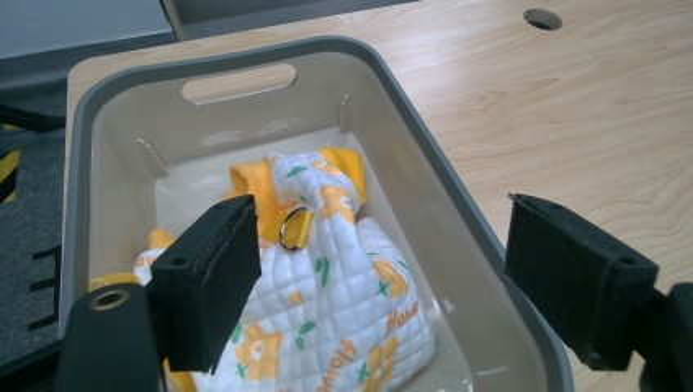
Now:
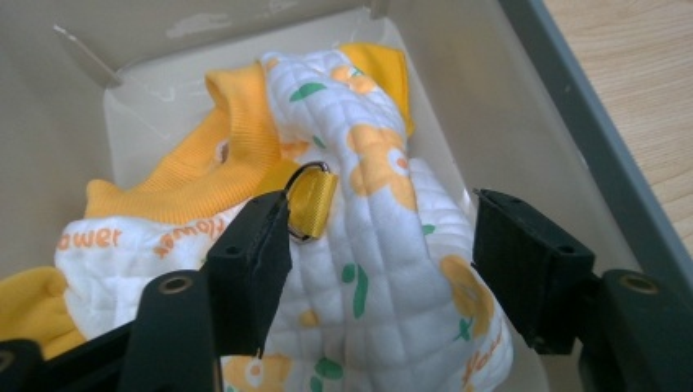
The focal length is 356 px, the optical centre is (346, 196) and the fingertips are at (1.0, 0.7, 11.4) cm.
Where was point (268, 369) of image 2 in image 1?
[267, 345]
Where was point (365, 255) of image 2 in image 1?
[327, 249]
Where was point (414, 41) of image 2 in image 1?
[368, 146]
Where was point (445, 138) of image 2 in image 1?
[391, 207]
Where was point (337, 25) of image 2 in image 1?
[317, 137]
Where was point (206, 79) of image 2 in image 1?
[231, 169]
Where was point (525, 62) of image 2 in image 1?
[421, 155]
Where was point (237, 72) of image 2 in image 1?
[252, 165]
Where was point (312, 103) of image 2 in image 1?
[299, 177]
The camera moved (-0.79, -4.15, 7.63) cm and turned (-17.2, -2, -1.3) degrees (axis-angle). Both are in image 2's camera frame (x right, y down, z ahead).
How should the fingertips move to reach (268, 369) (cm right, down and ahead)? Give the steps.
In image 1: (267, 345)
Lens distortion: small
With the camera's turn undone = (267, 345) rotated by (17.2, 2, 1.3) degrees = (283, 228)
Shift in y = 228 - 369 = -141 px
Pixels from centre = 228 - 196 = 32 px
Depth = (focal length × move down - pixels from centre × move ahead) / shift = (356 × (-4.15) - 32 × 7.63) / (-141) = (-1477.4 - 244.16) / (-141) = -1721.56 / (-141) = 12.2 cm
Right of the camera = (x - centre x) × depth / focal length = (268 - 346) × 12.2 / 356 = -2.7 cm
Down from the camera = (y - centre y) × depth / focal length = (369 - 196) × 12.2 / 356 = 5.9 cm
Offset = (right, down, depth) - fingertips = (-2.7, 5.9, 12.2) - (1.0, 0.7, 11.4) = (-3.7, 5.2, 0.8) cm
Between the fingers? no
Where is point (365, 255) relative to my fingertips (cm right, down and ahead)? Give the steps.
In image 1: (327, 249)
Lens distortion: small
With the camera's turn undone = (327, 249) rotated by (17.2, 2, 1.3) degrees = (340, 141)
Shift in y = 141 - 255 = -114 px
Pixels from centre = 141 - 196 = -55 px
Depth = (focal length × move down - pixels from centre × move ahead) / shift = (356 × (-4.15) - (-55) × 7.63) / (-114) = (-1477.4 - (-419.65)) / (-114) = -1057.75 / (-114) = 9.3 cm
Right of the camera = (x - centre x) × depth / focal length = (365 - 346) × 9.3 / 356 = 0.5 cm
Down from the camera = (y - centre y) × depth / focal length = (255 - 196) × 9.3 / 356 = 1.5 cm
Offset = (right, down, depth) - fingertips = (0.5, 1.5, 9.3) - (1.0, 0.7, 11.4) = (-0.5, 0.8, -2.1) cm
Between the fingers? yes
